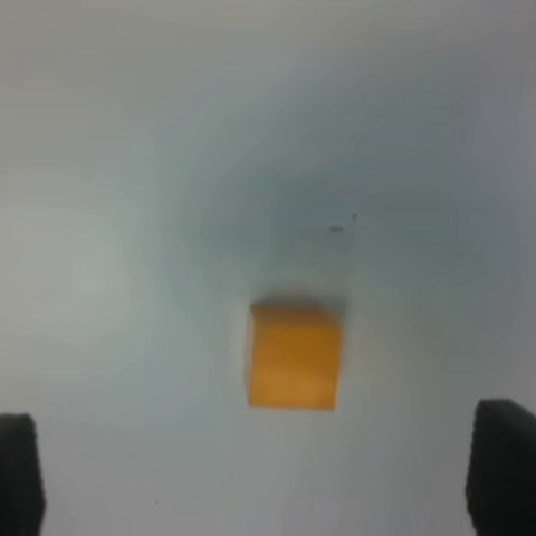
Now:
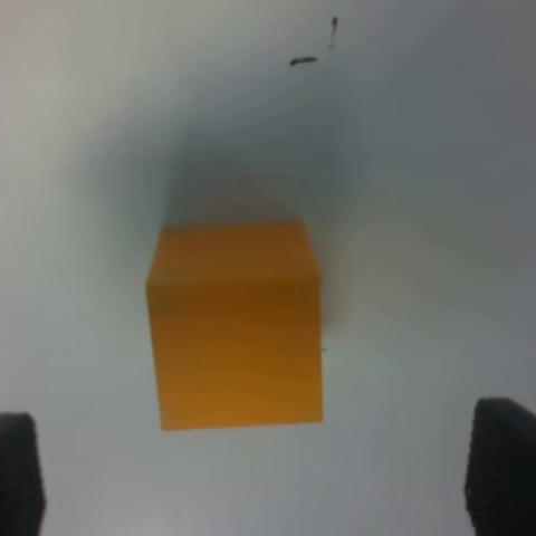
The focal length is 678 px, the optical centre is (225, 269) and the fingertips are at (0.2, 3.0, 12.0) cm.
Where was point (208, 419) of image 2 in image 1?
[274, 401]
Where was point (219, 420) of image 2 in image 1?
[279, 402]
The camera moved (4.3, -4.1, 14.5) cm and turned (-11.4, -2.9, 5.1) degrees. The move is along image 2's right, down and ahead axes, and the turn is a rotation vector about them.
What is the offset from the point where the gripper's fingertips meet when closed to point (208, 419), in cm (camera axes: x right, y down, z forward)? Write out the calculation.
Match in image 1: (274, 401)
Lens distortion: small
Without the rotation = (274, 401) rotated by (11.4, 2.9, -5.1) degrees = (313, 259)
Shift in y = 259 - 419 = -160 px
Pixels from centre = 259 - 269 = -10 px
Depth = (focal length × move down - pixels from centre × move ahead) / shift = (678 × (-4.1) - (-10) × 14.5) / (-160) = (-2779.8 - (-145)) / (-160) = -2634.8 / (-160) = 16.5 cm
Right of the camera = (x - centre x) × depth / focal length = (208 - 225) × 16.5 / 678 = -0.4 cm
Down from the camera = (y - centre y) × depth / focal length = (419 - 269) × 16.5 / 678 = 3.7 cm
Offset = (right, down, depth) - fingertips = (-0.4, 3.7, 16.5) - (0.2, 3.0, 12.0) = (-0.6, 0.7, 4.5) cm
If I closed now, would that point be between the fingertips? no
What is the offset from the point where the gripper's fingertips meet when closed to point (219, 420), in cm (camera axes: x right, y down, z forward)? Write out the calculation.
Match in image 1: (279, 402)
Lens distortion: small
Without the rotation = (279, 402) rotated by (11.4, 2.9, -5.1) degrees = (318, 259)
Shift in y = 259 - 420 = -161 px
Pixels from centre = 259 - 269 = -10 px
Depth = (focal length × move down - pixels from centre × move ahead) / shift = (678 × (-4.1) - (-10) × 14.5) / (-161) = (-2779.8 - (-145)) / (-161) = -2634.8 / (-161) = 16.4 cm
Right of the camera = (x - centre x) × depth / focal length = (219 - 225) × 16.4 / 678 = -0.1 cm
Down from the camera = (y - centre y) × depth / focal length = (420 - 269) × 16.4 / 678 = 3.7 cm
Offset = (right, down, depth) - fingertips = (-0.1, 3.7, 16.4) - (0.2, 3.0, 12.0) = (-0.3, 0.7, 4.4) cm
If I closed now, would that point be between the fingertips? no
